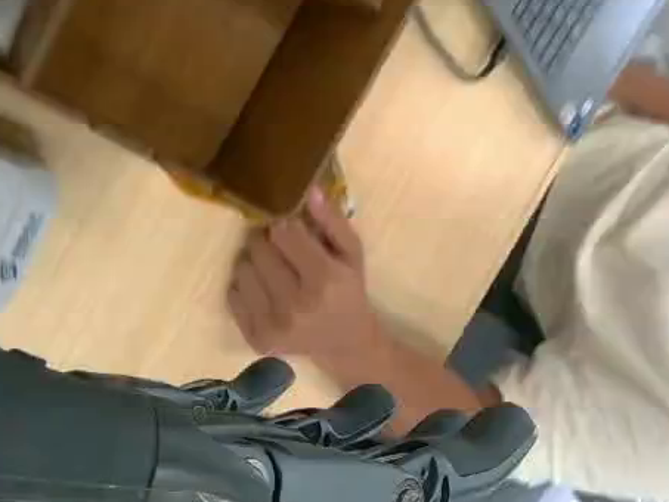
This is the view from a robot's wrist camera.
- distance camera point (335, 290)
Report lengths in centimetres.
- 43.1 centimetres.
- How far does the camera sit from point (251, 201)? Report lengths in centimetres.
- 27.7 centimetres.
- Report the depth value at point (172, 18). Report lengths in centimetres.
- 27.7 centimetres.
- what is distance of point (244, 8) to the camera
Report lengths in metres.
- 0.287 metres.
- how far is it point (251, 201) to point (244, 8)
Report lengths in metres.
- 0.087 metres.
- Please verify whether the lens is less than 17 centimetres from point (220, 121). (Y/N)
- N.
